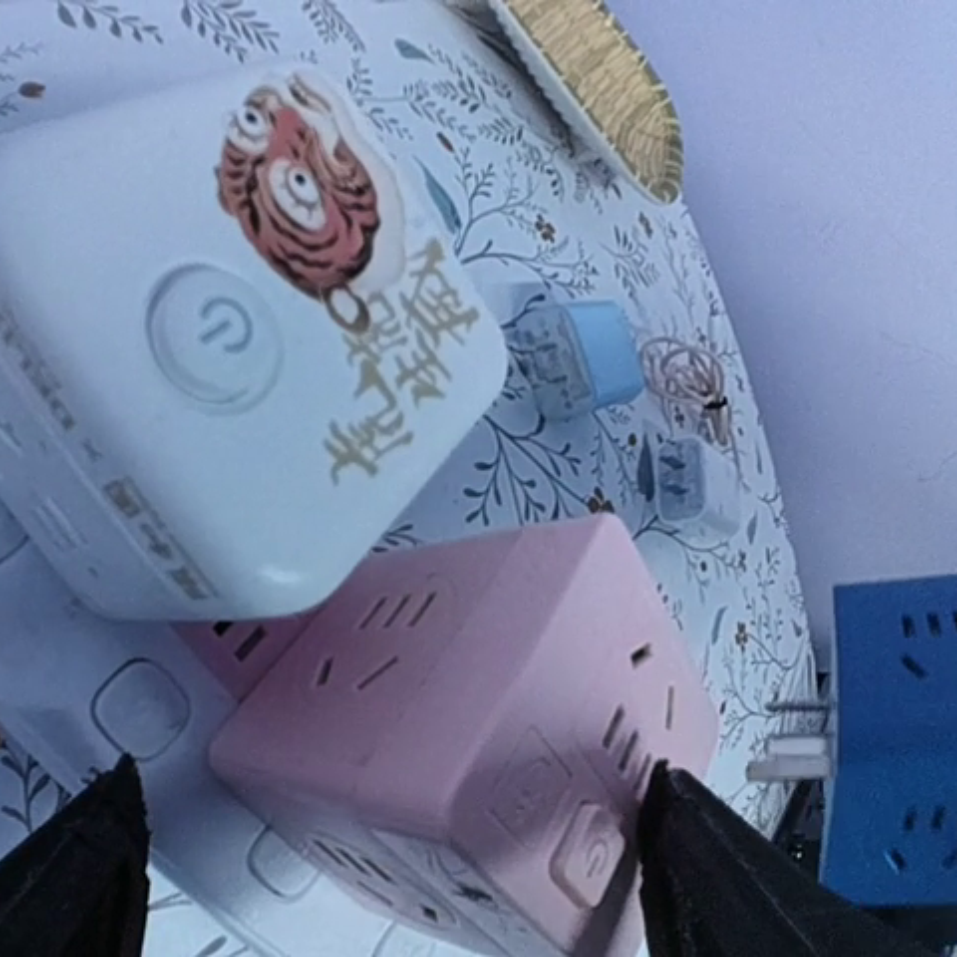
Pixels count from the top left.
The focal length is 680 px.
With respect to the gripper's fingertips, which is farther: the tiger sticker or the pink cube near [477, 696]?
tiger sticker
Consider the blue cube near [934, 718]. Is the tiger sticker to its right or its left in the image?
left
